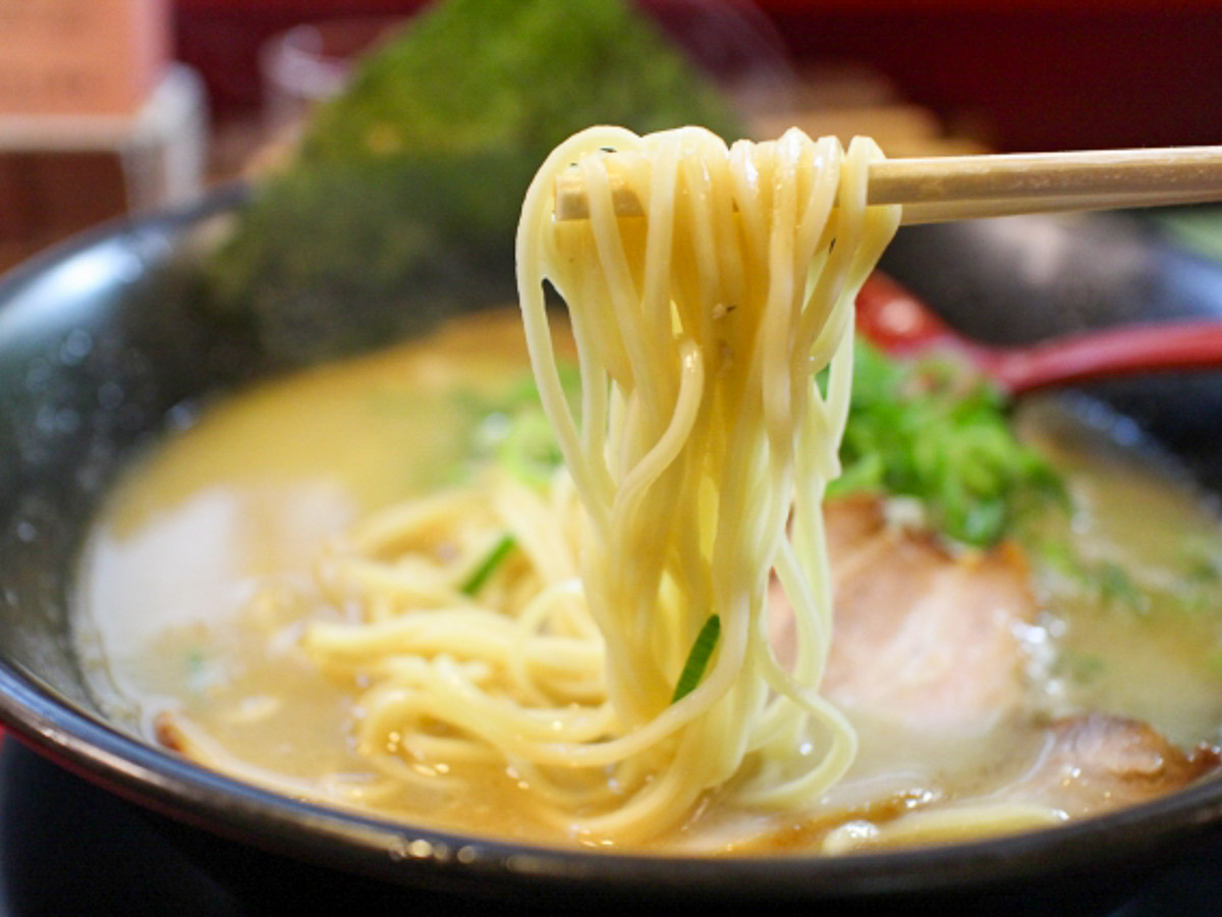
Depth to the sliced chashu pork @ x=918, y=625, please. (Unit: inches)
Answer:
approx. 13.6 in
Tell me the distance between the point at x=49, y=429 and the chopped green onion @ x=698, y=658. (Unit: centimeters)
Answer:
approx. 17.0 cm
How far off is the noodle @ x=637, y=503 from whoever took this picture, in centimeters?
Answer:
approx. 26.5 cm
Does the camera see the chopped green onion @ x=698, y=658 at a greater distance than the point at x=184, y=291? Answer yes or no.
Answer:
no
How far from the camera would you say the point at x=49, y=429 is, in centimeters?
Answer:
approx. 37.3 cm
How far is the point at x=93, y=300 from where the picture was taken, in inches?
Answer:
approx. 15.6 in
